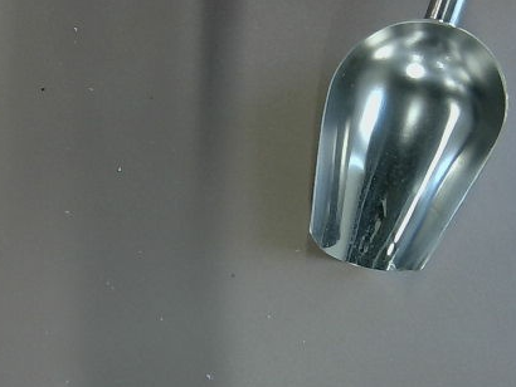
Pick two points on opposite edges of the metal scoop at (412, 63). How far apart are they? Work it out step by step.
Physical size: about 8.6 cm
Endpoints: (361, 40), (506, 107)
Size in pixels = sqrt((506 - 361)^2 + (107 - 40)^2) = 160 px
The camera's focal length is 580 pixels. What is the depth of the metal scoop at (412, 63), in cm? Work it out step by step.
Distance from the camera = focal length * physical size / size in pixels = 580 * 8.6 / 160 = 31.2 cm
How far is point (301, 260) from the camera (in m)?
0.360
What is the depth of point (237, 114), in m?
0.362
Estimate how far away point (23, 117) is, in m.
0.368
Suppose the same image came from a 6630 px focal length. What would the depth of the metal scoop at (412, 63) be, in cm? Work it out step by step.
Distance from the camera = focal length * physical size / size in pixels = 6630 * 8.6 / 160 = 356.4 cm
